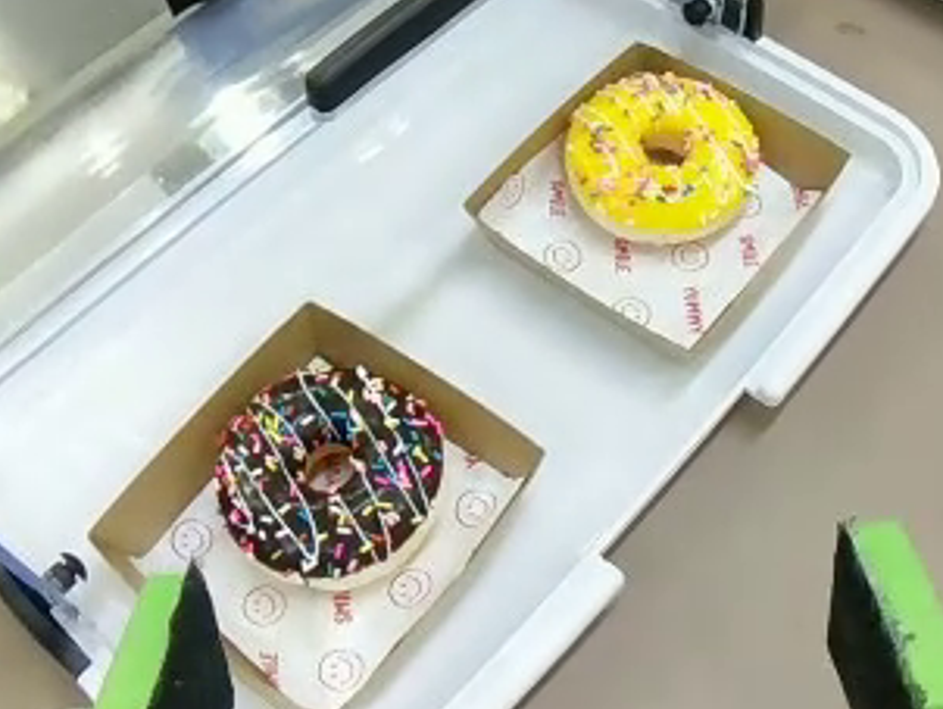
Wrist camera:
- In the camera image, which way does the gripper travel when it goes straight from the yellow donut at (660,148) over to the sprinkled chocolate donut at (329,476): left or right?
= left
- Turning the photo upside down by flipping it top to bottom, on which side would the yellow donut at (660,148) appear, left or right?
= right
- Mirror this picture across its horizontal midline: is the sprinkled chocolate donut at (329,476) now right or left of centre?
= left
